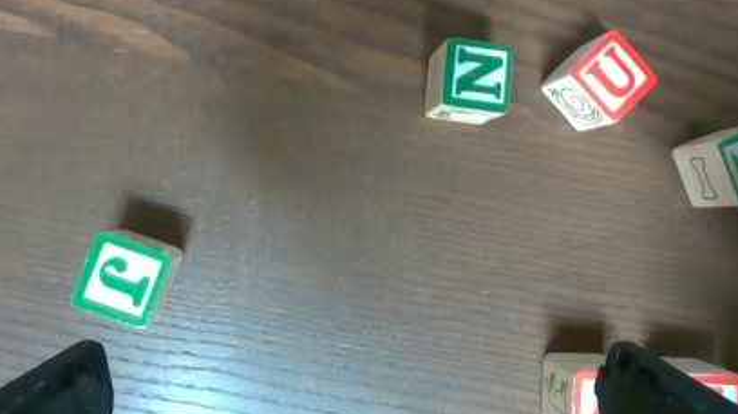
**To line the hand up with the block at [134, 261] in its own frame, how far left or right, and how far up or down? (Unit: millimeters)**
Shift 81 mm left and 58 mm down.

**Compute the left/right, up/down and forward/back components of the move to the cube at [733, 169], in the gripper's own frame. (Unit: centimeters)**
It's 16.8 cm right, 4.0 cm down and 15.8 cm forward.

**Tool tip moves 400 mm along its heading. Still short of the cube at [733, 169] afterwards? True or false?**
False

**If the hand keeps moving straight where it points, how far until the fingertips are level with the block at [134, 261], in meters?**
0.114 m forward.

